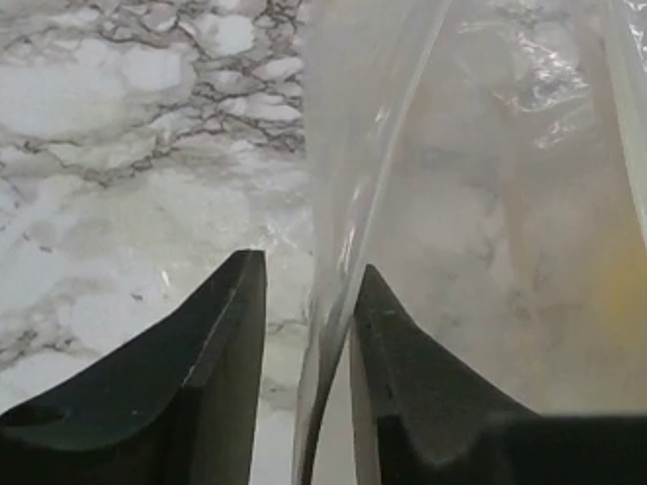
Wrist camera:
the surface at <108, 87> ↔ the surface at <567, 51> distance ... 23 centimetres
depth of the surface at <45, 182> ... 39 centimetres
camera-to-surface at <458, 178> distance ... 37 centimetres
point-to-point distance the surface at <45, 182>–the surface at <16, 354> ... 9 centimetres
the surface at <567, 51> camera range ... 36 centimetres
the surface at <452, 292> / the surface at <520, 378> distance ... 5 centimetres
